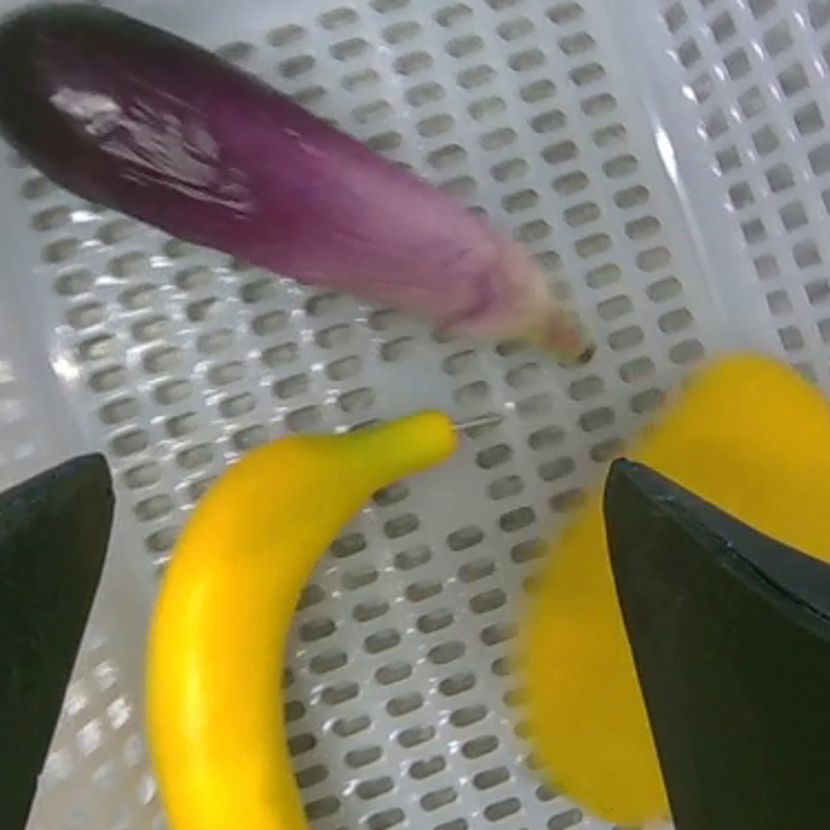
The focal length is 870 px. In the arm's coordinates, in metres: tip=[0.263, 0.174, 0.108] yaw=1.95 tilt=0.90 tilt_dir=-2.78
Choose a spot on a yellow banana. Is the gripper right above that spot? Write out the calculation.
Yellow banana: at (262, 525)
Spot straight below the gripper: (359, 455)
Offset right in the image ~ -0.023 m
Offset up in the image ~ -0.017 m
Image right, in the arm's axes = (cos(yaw), sin(yaw)) = (cos(1.95), sin(1.95)) = (-0.370, 0.929)
Image up, in the arm's axes = (-sin(yaw), cos(yaw)) = (-0.929, -0.370)
Move = offset right * image right + offset up * image up = -0.023 * (-0.370, 0.929) + (-0.017) * (-0.929, -0.370) = (0.024, -0.015) m
Goal = tip + move = (0.263, 0.174) + (0.024, -0.015) = (0.287, 0.159) m
Length of the move = sqrt(0.024**2 + (-0.015)**2) = 0.028 m
Lined up (within 0.02 m)? 0.028 >= 0.02, so no
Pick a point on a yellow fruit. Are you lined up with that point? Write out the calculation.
Yellow fruit: at (749, 437)
Spot straight below the gripper: (359, 455)
Offset right in the image ~ 0.104 m
Offset up in the image ~ 0.005 m
Image right, in the arm's axes = (cos(yaw), sin(yaw)) = (cos(1.95), sin(1.95)) = (-0.370, 0.929)
Image up, in the arm's axes = (-sin(yaw), cos(yaw)) = (-0.929, -0.370)
Move = offset right * image right + offset up * image up = 0.104 * (-0.370, 0.929) + 0.005 * (-0.929, -0.370) = (-0.043, 0.095) m
Goal = tip + move = (0.263, 0.174) + (-0.043, 0.095) = (0.220, 0.269) m
Length of the move = sqrt((-0.043)**2 + 0.095**2) = 0.104 m
Lined up (within 0.02 m)? 0.104 >= 0.02, so no
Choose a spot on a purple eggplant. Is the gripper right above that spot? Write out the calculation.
Purple eggplant: at (133, 116)
Spot straight below the gripper: (359, 455)
Offset right in the image ~ -0.051 m
Offset up in the image ~ 0.078 m
Image right, in the arm's axes = (cos(yaw), sin(yaw)) = (cos(1.95), sin(1.95)) = (-0.370, 0.929)
Image up, in the arm's axes = (-sin(yaw), cos(yaw)) = (-0.929, -0.370)
Move = offset right * image right + offset up * image up = -0.051 * (-0.370, 0.929) + 0.078 * (-0.929, -0.370) = (-0.054, -0.076) m
Goal = tip + move = (0.263, 0.174) + (-0.054, -0.076) = (0.209, 0.098) m
Length of the move = sqrt((-0.054)**2 + (-0.076)**2) = 0.093 m
Lined up (within 0.02 m)? 0.093 >= 0.02, so no
